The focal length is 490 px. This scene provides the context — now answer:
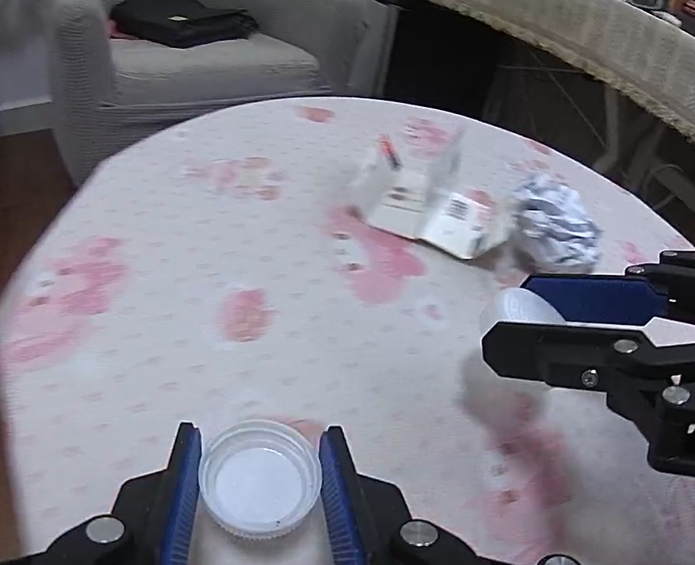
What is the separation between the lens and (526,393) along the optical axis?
7.43 inches

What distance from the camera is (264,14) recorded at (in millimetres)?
1147

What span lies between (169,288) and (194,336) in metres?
0.029

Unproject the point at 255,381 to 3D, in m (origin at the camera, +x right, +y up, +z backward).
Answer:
(-0.032, -0.035, -0.166)

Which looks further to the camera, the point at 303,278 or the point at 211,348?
the point at 303,278

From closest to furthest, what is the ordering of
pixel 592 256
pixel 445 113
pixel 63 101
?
pixel 592 256 → pixel 445 113 → pixel 63 101

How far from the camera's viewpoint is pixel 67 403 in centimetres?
13.9

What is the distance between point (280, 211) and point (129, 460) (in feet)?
0.498

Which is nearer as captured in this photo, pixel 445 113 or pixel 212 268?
pixel 212 268

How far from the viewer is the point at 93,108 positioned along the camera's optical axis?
0.824m

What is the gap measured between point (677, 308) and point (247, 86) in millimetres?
994

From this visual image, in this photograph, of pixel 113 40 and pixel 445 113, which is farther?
pixel 113 40

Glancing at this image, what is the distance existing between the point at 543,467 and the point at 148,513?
14.2cm

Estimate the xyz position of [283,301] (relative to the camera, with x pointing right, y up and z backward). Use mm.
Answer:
(-26, -8, -199)

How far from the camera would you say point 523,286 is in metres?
0.187

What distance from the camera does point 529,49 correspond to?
1495mm

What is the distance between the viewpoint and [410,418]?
16.8 centimetres

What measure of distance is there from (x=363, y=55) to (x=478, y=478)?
1623mm

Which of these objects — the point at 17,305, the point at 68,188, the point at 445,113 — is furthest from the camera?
the point at 68,188

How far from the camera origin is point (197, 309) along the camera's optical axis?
0.186m

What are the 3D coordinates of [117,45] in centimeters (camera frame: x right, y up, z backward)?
(-51.2, 57.4, -95.8)

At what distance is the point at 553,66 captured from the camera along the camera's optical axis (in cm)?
142.6

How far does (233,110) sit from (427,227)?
7.03 inches
